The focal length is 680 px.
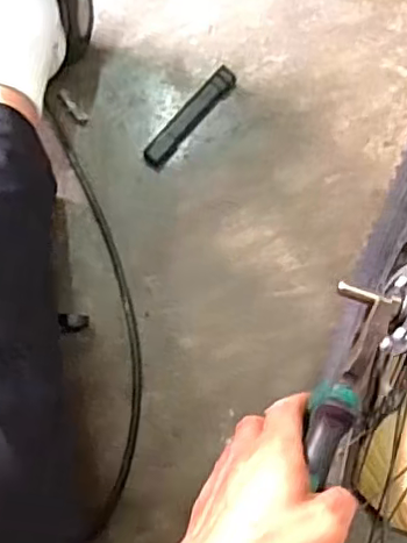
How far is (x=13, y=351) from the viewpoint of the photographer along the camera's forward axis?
22.93 inches

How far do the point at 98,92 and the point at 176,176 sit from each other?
0.128 meters

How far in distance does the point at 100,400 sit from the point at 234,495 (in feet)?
1.328

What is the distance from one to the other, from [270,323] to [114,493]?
0.248 m

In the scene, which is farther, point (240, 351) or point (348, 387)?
point (240, 351)

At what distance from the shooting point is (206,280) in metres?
0.761

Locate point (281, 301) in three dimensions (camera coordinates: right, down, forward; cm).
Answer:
(8.8, 3.4, 75.1)

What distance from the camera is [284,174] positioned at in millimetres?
794

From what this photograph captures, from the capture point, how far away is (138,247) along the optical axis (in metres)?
0.774

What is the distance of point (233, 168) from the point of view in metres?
0.795

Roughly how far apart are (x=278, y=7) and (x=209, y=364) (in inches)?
16.56

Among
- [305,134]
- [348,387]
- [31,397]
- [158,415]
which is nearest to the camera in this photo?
[348,387]

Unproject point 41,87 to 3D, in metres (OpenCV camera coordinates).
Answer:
(-0.159, -0.178, 0.735)

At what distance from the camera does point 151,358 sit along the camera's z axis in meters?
0.745

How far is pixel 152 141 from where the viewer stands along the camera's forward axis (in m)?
0.790

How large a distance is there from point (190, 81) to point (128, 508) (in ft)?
1.579

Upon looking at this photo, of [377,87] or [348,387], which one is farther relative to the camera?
[377,87]

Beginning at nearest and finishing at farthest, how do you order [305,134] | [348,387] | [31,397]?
[348,387], [31,397], [305,134]

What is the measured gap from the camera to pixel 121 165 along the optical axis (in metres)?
0.794

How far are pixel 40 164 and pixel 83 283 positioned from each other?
138mm

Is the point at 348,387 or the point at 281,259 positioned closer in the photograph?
the point at 348,387

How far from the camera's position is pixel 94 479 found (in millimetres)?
700

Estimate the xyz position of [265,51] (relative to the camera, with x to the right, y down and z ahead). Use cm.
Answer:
(7.4, -24.7, 82.4)
